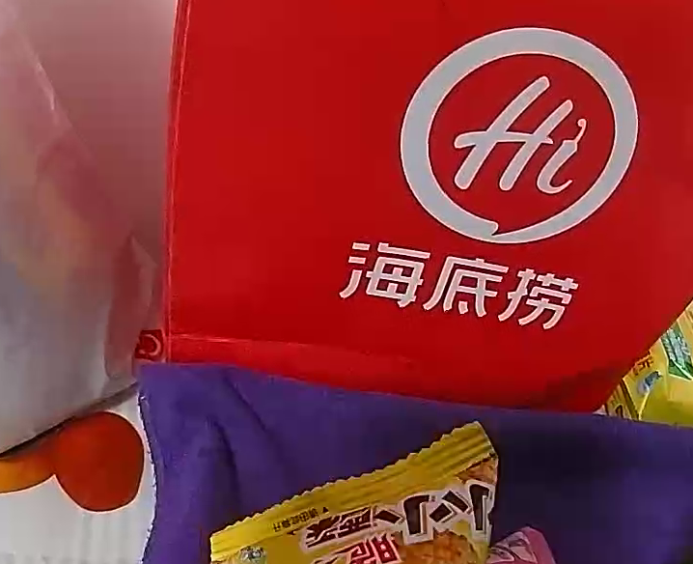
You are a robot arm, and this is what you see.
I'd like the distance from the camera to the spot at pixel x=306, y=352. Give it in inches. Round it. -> 9
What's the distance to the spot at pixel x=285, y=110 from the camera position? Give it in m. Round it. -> 0.18
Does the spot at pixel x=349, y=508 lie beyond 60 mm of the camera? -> Yes.
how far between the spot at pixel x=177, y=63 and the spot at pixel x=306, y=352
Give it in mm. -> 128
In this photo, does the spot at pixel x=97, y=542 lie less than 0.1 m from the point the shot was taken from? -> No.
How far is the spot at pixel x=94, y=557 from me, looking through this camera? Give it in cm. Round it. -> 19
